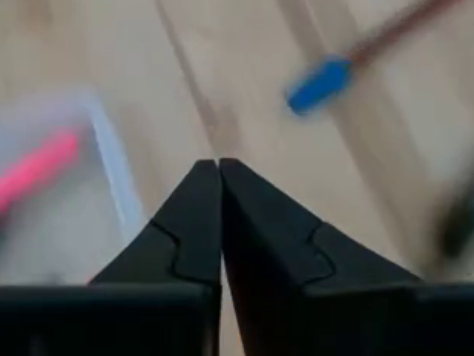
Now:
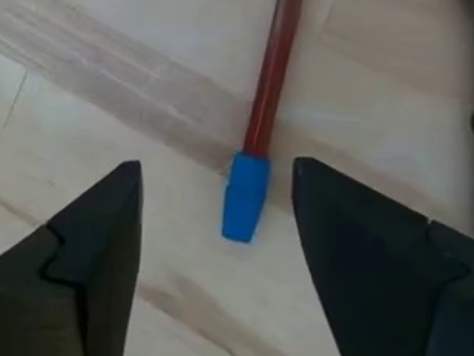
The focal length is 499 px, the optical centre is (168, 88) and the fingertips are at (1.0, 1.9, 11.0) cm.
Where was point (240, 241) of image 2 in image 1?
[292, 108]
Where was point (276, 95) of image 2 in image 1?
[386, 43]
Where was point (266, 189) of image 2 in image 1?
[331, 93]
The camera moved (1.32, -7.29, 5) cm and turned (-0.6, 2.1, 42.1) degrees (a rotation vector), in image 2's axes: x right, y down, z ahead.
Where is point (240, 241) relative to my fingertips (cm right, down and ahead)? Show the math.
Same point in image 1: (292, 108)
Lens distortion: small
With the camera's turn undone = (292, 108) rotated by (0.6, -2.1, -42.1) degrees = (254, 22)
Disparity in y = 22 - 241 = -219 px
Pixels from centre = 22 - 88 = -66 px
Depth = (focal length × move down - pixels from centre × move ahead) / disparity = (499 × (-7.29) - (-66) × 5) / (-219) = (-3637.71 - (-330)) / (-219) = -3307.71 / (-219) = 15.1 cm
Right of the camera = (x - centre x) × depth / focal length = (240 - 168) × 15.1 / 499 = 2.2 cm
Down from the camera = (y - centre y) × depth / focal length = (241 - 88) × 15.1 / 499 = 4.6 cm
From the fingertips = (right, down, depth) - fingertips = (2.2, 4.6, 15.1) - (1.0, 1.9, 11.0) = (1.2, 2.7, 4.1) cm
Is that point where the fingertips would close? no
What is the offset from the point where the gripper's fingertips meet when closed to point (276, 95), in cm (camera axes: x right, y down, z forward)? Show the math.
Same point in image 1: (386, 43)
Lens distortion: small
With the camera's turn undone = (386, 43) rotated by (0.6, -2.1, -42.1) degrees = (280, -88)
Disparity in y = -88 - 95 = -183 px
Pixels from centre = -88 - 88 = -176 px
Depth = (focal length × move down - pixels from centre × move ahead) / disparity = (499 × (-7.29) - (-176) × 5) / (-183) = (-3637.71 - (-880)) / (-183) = -2757.71 / (-183) = 15.1 cm
Right of the camera = (x - centre x) × depth / focal length = (276 - 168) × 15.1 / 499 = 3.3 cm
Down from the camera = (y - centre y) × depth / focal length = (95 - 88) × 15.1 / 499 = 0.2 cm
From the fingertips = (right, down, depth) - fingertips = (3.3, 0.2, 15.1) - (1.0, 1.9, 11.0) = (2.3, -1.7, 4.1) cm
Is that point where the fingertips would close? no
